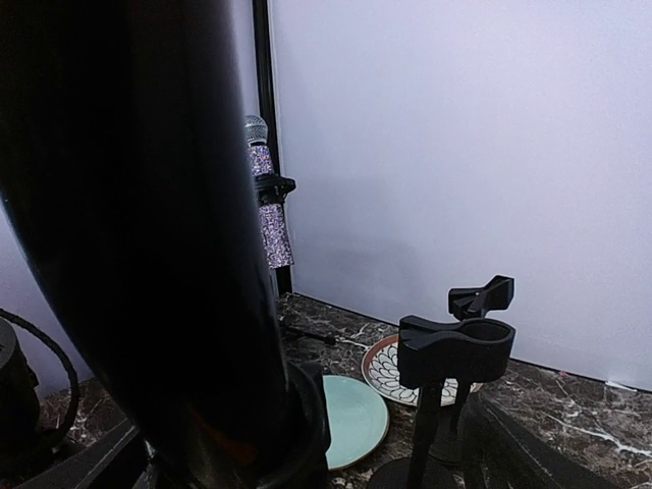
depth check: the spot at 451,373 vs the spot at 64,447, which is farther The spot at 451,373 is the farther one.
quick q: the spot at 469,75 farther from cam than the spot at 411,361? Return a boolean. true
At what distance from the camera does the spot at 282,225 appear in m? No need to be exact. Around 0.51 m.
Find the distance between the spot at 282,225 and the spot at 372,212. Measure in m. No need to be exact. Just about 0.28 m.
